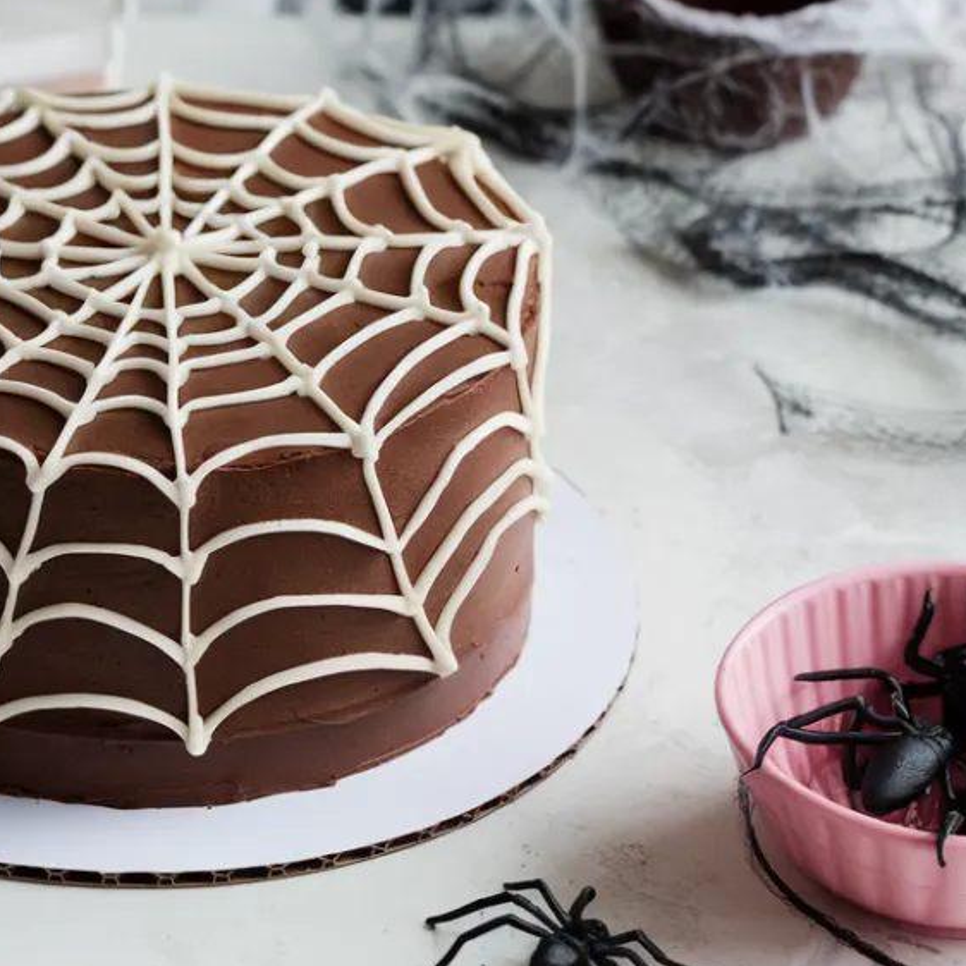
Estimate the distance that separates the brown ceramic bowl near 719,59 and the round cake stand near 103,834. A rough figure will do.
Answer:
417 mm
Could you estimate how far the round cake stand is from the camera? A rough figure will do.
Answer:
832 mm
